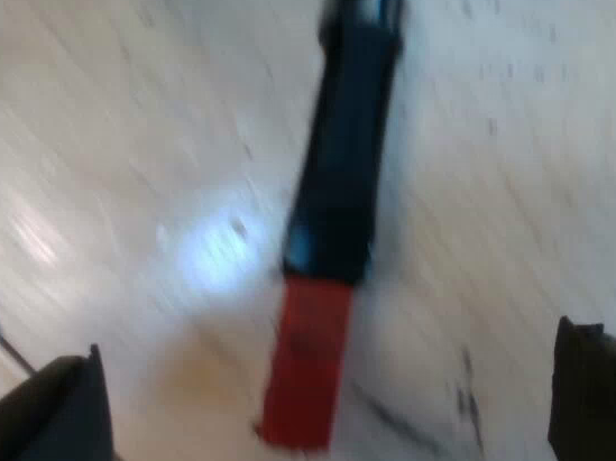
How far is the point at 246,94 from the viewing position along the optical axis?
0.663ft

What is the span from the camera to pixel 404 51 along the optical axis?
20.4cm

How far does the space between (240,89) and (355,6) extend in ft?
0.132

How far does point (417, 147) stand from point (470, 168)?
18mm

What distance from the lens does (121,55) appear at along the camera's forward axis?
0.651ft

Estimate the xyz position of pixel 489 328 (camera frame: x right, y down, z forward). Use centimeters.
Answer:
(5.6, 3.0, 21.2)

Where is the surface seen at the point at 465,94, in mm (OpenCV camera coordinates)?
(47, -41, 206)

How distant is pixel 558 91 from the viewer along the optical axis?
0.208 m

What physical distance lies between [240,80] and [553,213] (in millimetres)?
103

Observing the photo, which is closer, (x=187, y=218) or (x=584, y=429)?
(x=584, y=429)

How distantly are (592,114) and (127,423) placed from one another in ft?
0.552

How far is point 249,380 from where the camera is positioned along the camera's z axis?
0.682ft

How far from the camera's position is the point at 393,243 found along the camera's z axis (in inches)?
8.21

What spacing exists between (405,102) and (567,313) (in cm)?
8.3

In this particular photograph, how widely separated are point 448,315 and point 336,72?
8.1 cm

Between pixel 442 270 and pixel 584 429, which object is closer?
pixel 584 429

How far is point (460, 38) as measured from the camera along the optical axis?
0.205 meters

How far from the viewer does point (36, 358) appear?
0.203 meters

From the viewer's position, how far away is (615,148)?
8.30 inches

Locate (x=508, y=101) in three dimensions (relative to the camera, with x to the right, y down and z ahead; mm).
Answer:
(60, -39, 208)
